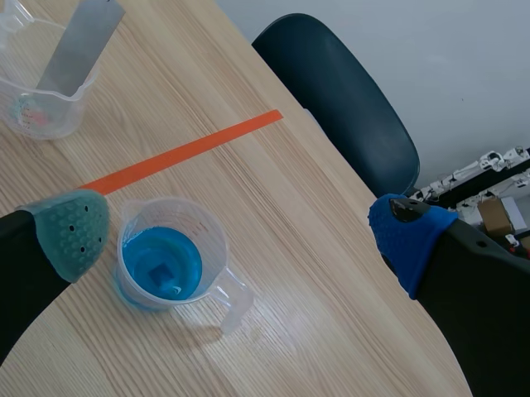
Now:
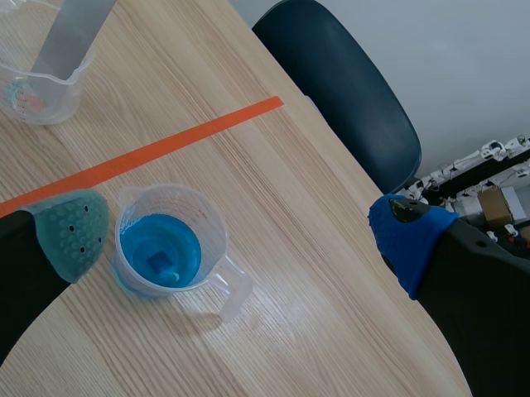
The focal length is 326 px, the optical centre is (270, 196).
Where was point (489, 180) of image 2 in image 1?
[489, 190]
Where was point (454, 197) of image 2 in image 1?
[454, 207]
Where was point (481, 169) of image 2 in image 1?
[480, 179]
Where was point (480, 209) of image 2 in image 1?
[481, 219]
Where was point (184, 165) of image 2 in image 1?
[185, 177]
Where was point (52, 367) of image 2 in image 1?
[52, 381]
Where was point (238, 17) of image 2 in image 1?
[238, 33]
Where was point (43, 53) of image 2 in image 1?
[49, 70]
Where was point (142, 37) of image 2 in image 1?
[145, 53]
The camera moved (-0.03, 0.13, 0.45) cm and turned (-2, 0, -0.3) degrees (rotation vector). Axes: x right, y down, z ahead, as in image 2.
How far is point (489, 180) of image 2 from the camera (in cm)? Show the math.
Same point in image 1: (489, 190)
Lens distortion: small
Corrected for the turn = (489, 190) rotated by (2, 0, 0.3) degrees = (489, 180)
Shift in x = 489 - 489 = 0 px, too small to triangulate
Depth by eye ≈ 171.9 cm
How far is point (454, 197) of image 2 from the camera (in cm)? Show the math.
Same point in image 1: (454, 207)
Lens distortion: small
Corrected for the turn = (454, 207) rotated by (2, 0, 0.3) degrees = (454, 197)
Shift in x = 454 - 454 = 0 px, too small to triangulate
Depth by eye ≈ 182.6 cm
